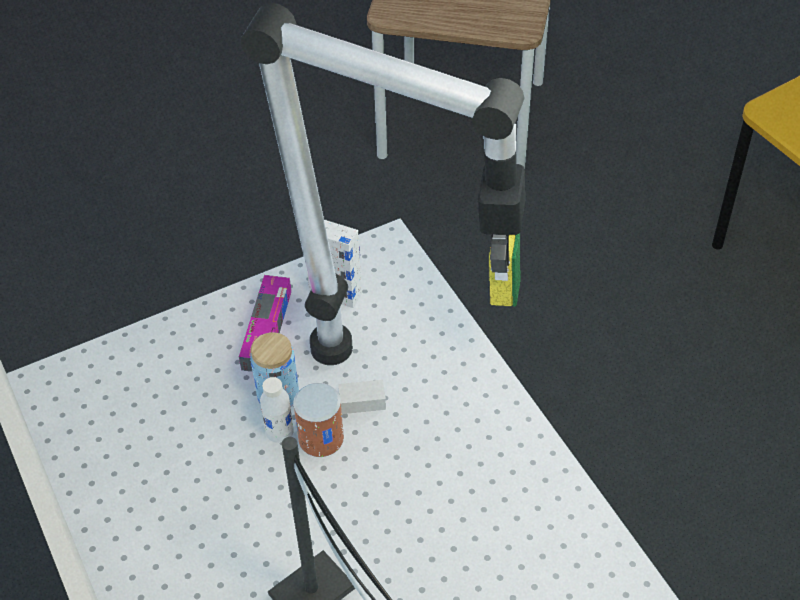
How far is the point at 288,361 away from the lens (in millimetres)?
2031

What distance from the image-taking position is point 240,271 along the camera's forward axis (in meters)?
3.231

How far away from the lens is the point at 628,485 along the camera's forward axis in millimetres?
2806

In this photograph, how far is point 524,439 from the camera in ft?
6.780

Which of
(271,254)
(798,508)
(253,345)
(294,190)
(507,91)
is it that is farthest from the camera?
(271,254)

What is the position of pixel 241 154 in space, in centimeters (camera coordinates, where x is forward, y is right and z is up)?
(350.7, -43.8, 40.2)

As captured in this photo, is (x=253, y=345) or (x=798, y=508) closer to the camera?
(x=253, y=345)

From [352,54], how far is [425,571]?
0.781m

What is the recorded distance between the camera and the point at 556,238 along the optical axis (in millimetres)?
3284

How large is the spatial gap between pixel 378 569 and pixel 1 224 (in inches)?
73.21

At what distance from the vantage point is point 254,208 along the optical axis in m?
3.373

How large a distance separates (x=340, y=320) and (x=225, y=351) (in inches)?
8.77

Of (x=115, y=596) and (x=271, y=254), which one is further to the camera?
(x=271, y=254)

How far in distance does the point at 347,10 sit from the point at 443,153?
700mm

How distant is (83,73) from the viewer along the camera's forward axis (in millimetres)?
3741

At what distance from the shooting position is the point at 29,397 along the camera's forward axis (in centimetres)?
213.8

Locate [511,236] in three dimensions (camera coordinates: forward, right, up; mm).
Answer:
(1874, 165, 94)

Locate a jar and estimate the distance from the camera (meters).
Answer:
[274,363], 2.010 meters

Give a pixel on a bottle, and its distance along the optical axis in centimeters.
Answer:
(276, 411), 200.3 centimeters
